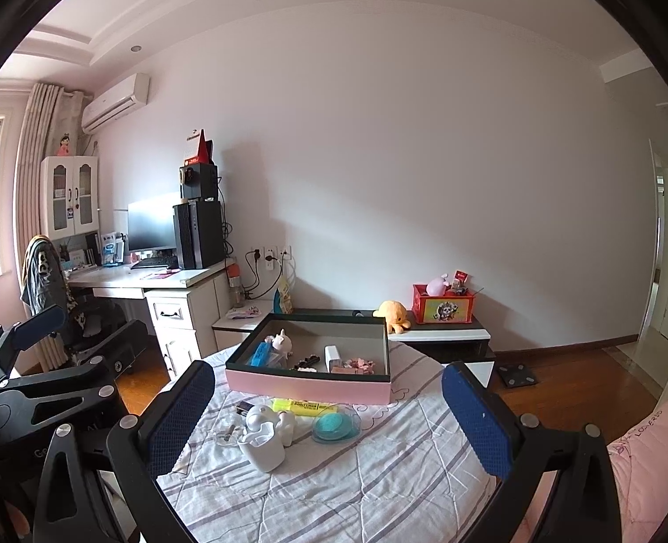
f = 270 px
The spot at pixel 218,126 appears at a camera distance of 1.46 meters.
The distance between the lens and the spot at pixel 270,149 is 1.47 meters.
Between the spot at pixel 428,338 and the spot at pixel 218,126, the distance is 1.74 meters.
The spot at pixel 453,280 appears at a camera distance of 1.49 meters.
The z-distance from the camera to the spot at pixel 145,224 is 1.47 meters.
In camera coordinates, the spot at pixel 441,360 has a depth of 1.24 meters.
